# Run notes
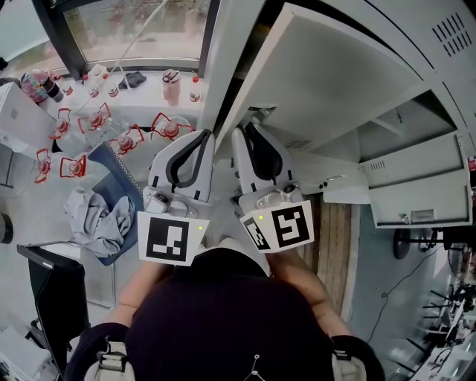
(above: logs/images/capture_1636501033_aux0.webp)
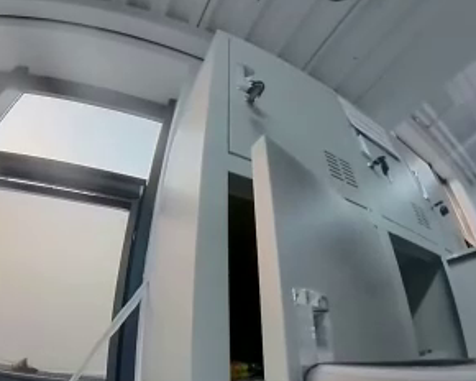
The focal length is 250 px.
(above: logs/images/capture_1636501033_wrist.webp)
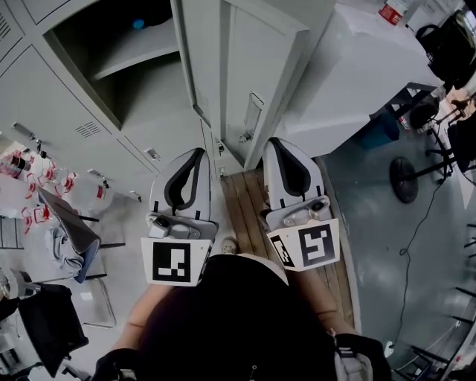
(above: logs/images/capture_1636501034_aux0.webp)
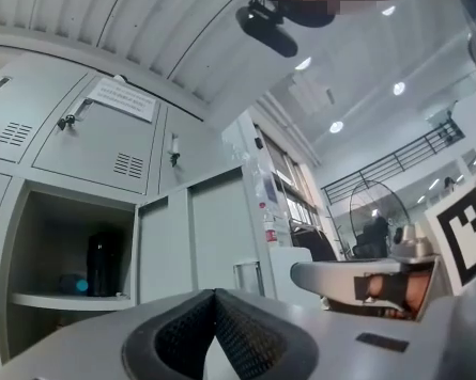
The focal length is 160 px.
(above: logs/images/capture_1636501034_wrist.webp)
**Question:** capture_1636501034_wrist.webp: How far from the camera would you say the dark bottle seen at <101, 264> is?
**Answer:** 333 millimetres

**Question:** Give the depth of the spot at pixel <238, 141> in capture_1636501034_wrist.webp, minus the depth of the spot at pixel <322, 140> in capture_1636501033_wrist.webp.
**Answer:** 1622 millimetres

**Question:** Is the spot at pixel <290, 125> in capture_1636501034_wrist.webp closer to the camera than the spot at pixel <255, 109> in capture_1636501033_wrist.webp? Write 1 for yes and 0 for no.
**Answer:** 0

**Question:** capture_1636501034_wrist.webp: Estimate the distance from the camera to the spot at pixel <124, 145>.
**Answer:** 359 millimetres

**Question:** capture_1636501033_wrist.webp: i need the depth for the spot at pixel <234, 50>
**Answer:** 536 millimetres

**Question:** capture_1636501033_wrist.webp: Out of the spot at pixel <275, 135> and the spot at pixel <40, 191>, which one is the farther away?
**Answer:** the spot at pixel <40, 191>

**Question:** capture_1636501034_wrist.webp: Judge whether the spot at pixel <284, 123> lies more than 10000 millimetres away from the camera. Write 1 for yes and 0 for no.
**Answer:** 0

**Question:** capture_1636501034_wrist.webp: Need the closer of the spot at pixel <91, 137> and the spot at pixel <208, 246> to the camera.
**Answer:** the spot at pixel <208, 246>

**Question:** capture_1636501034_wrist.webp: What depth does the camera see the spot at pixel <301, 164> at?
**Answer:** 5906 millimetres

